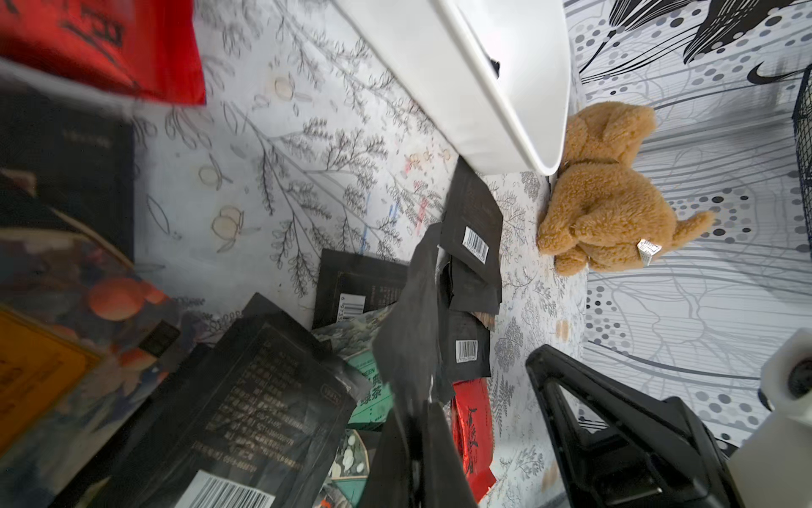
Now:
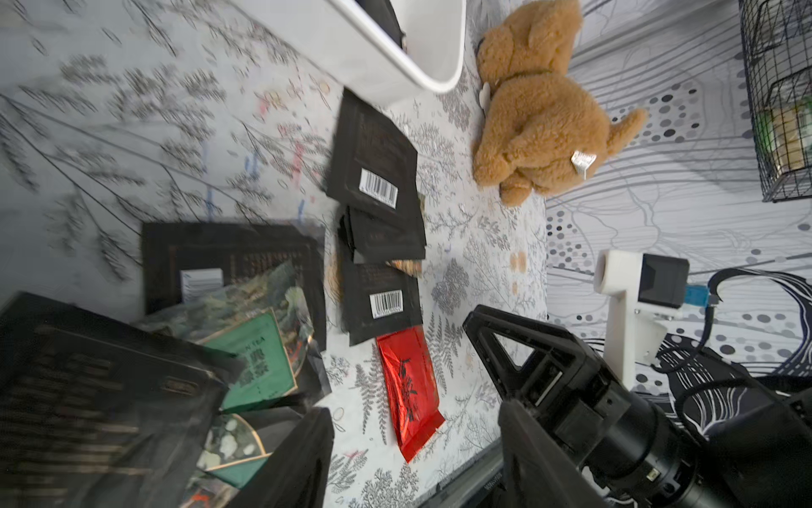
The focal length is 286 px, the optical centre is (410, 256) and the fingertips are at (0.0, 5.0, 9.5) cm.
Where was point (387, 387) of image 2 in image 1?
[456, 432]
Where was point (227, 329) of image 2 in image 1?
[364, 351]
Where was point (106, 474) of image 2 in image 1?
[279, 462]
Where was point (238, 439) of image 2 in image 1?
[355, 455]
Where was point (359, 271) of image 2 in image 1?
[451, 316]
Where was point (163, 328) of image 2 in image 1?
[327, 340]
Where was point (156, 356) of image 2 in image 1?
[321, 365]
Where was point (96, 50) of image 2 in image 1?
[324, 115]
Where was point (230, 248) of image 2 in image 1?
[373, 279]
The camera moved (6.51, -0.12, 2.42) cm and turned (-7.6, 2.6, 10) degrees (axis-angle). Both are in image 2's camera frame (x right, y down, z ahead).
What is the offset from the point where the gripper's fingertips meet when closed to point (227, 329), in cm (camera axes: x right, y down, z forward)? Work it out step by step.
Match in image 1: (364, 351)
Lens distortion: small
Corrected for the turn = (364, 351) rotated by (7.6, -2.6, -10) degrees = (366, 318)
Disparity in x = 366 - 227 = 139 px
Pixels from centre = 366 - 410 = -44 px
Depth = (focal length * move right - pixels from centre * move ahead) / disparity = (286 * 6.51 - (-44) * 2.42) / 139 = (1861.86 - (-106.48)) / 139 = 1968.34 / 139 = 14.2 cm
Right of the camera ≈ -9.1 cm
Down from the camera ≈ 3.4 cm
Offset = (right, down, depth) - fingertips = (-9.1, 3.4, 14.2) - (0.0, 5.0, 9.5) = (-9.1, -1.6, 4.7) cm
Between the fingers? no
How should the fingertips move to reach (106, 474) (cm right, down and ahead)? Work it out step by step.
Match in image 1: (279, 462)
Lens distortion: small
Corrected for the turn = (279, 462) rotated by (7.6, -2.6, -10) degrees = (307, 431)
Disparity in x = 307 - 106 = 201 px
Pixels from centre = 307 - 410 = -103 px
Depth = (focal length * move right - pixels from centre * move ahead) / disparity = (286 * 6.51 - (-103) * 2.42) / 201 = (1861.86 - (-249.26)) / 201 = 2111.12 / 201 = 10.5 cm
Right of the camera ≈ -11.2 cm
Down from the camera ≈ 7.5 cm
Offset = (right, down, depth) - fingertips = (-11.2, 7.5, 10.5) - (0.0, 5.0, 9.5) = (-11.2, 2.5, 1.0) cm
Between the fingers? no
